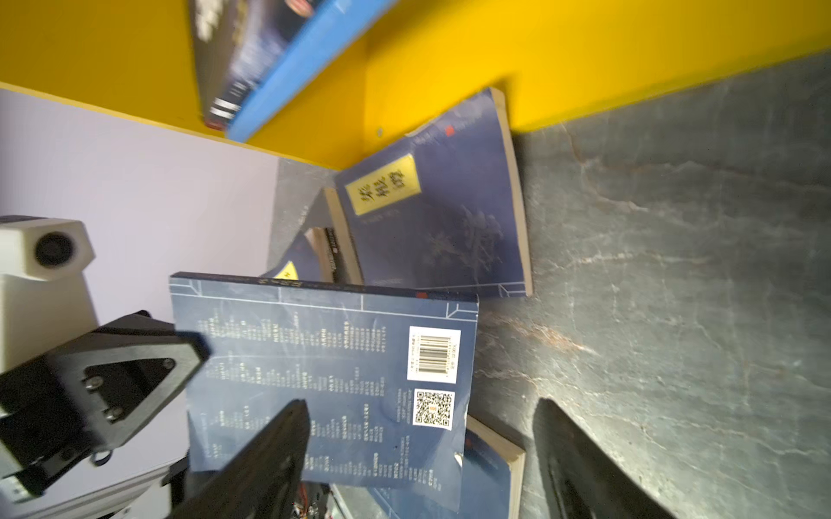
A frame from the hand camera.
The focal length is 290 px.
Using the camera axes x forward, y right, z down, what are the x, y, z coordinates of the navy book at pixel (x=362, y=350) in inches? (6.8, -1.3, 2.2)
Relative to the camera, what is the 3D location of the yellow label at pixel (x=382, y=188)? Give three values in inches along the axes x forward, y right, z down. (10.8, -1.4, -2.1)
